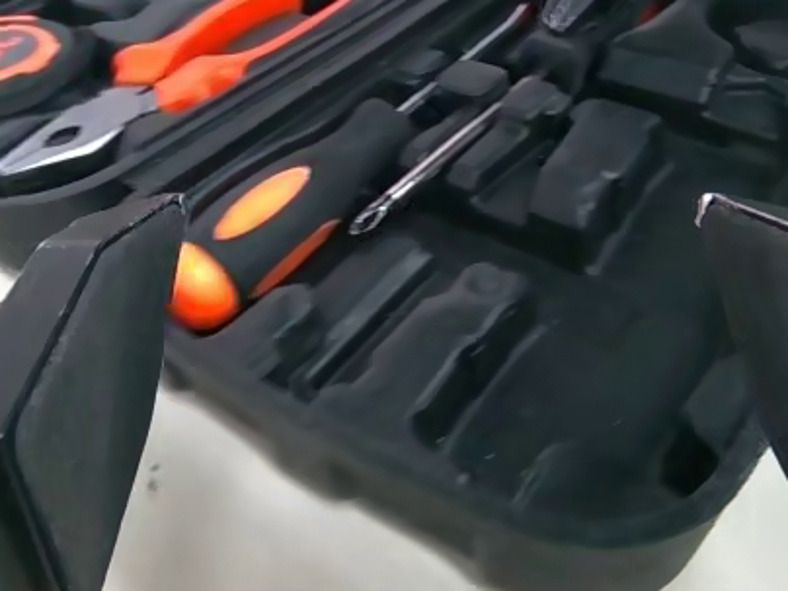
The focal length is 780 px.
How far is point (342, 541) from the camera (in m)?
0.134
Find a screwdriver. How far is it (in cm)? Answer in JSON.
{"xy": [268, 227], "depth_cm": 17.8}
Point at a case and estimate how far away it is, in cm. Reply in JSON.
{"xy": [506, 369], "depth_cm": 15.9}
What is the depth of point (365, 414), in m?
0.137
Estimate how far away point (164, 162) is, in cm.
19.3
